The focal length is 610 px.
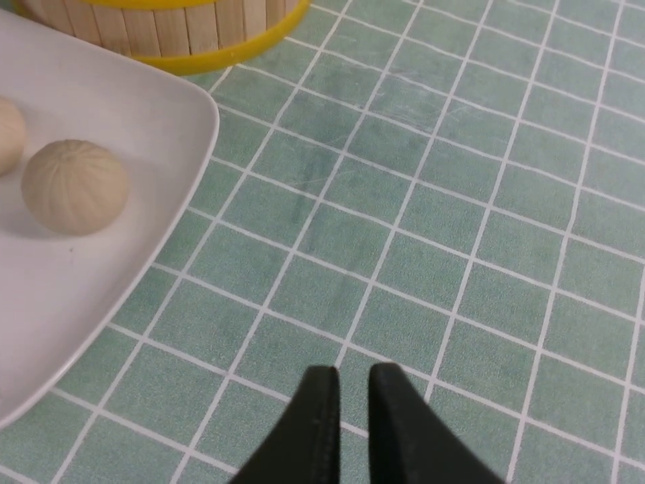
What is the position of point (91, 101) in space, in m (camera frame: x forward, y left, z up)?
(0.391, 0.146, 0.089)

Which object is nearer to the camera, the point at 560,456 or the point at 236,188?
the point at 560,456

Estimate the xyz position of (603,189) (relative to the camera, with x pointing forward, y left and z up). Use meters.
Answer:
(0.394, -0.181, 0.034)

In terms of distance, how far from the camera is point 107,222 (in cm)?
32.9

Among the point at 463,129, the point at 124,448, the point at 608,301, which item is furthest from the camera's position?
the point at 463,129

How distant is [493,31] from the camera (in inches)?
18.58

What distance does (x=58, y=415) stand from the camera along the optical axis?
0.294 m

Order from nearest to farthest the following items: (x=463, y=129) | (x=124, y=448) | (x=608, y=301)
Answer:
(x=124, y=448), (x=608, y=301), (x=463, y=129)

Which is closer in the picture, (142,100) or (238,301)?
(238,301)

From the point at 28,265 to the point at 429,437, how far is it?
0.982 feet

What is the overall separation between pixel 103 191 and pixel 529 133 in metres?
0.277

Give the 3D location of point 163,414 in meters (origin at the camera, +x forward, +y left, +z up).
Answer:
(0.298, 0.078, -0.084)

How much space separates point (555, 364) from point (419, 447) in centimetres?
27.1

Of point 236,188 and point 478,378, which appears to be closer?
point 478,378

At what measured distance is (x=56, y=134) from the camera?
0.376 meters

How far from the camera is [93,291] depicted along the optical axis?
324mm

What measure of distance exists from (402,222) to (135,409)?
0.601ft

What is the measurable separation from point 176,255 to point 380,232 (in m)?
0.120

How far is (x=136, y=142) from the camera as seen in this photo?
0.377 metres

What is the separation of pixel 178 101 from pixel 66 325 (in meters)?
0.152

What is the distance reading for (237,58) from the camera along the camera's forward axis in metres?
0.429

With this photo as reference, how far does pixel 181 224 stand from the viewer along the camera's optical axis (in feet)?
1.174

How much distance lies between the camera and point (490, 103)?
0.430 m
